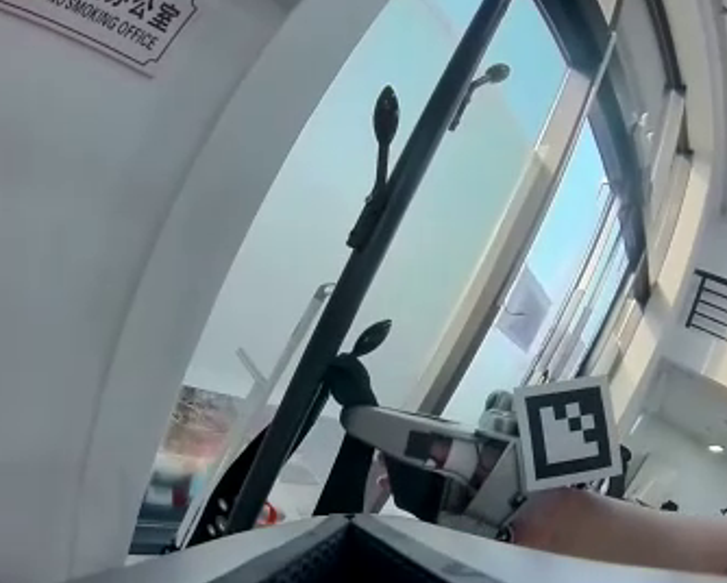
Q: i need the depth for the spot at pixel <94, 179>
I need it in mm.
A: 304 mm
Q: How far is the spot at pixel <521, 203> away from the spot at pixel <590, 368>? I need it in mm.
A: 1708 mm
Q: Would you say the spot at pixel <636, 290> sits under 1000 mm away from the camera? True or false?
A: False
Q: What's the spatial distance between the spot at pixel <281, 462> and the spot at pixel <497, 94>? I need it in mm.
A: 1345 mm
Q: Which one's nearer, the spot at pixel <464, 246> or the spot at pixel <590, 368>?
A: The spot at pixel <464, 246>
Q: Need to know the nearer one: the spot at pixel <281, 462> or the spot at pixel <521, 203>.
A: The spot at pixel <281, 462>
